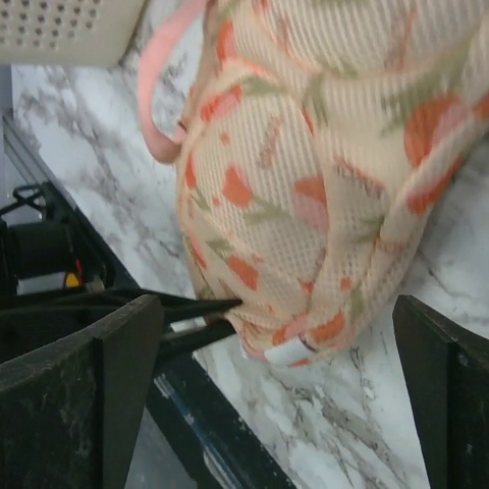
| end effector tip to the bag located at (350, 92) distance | 7.8 cm |
